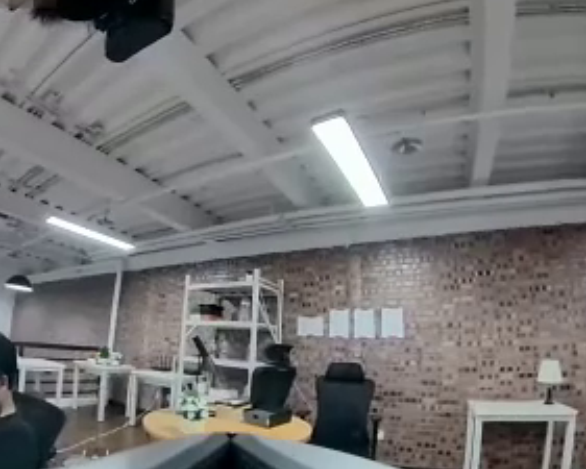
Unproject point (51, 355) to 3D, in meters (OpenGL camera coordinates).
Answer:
(-3.995, -1.946, -4.013)

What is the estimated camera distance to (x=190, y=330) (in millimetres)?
3843

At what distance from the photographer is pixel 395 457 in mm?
2608

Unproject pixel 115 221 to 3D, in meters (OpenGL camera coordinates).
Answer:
(-2.691, 0.256, -4.362)

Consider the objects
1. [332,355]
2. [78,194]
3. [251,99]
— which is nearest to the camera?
[251,99]

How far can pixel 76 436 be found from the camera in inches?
96.83

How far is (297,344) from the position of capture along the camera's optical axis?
11.152 feet

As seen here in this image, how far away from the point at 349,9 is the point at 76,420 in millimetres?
4952

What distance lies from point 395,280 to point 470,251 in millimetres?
801

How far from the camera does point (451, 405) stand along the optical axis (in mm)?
2614

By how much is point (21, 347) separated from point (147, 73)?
4.27 meters

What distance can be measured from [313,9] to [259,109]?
92.8 cm

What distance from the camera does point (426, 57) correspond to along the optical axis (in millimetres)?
1937

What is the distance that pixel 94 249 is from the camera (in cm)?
465.7

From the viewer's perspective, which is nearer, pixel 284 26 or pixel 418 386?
pixel 284 26

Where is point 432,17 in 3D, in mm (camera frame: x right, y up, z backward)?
(838, 1260, -1669)

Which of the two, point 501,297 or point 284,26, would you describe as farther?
point 501,297

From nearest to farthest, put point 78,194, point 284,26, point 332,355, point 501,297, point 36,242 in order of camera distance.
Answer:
1. point 284,26
2. point 501,297
3. point 332,355
4. point 78,194
5. point 36,242

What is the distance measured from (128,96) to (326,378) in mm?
2866

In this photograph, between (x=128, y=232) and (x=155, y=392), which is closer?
(x=155, y=392)

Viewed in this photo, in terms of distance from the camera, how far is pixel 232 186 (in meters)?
3.59

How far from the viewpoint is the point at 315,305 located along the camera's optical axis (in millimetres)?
3479

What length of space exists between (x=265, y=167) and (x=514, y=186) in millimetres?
2150
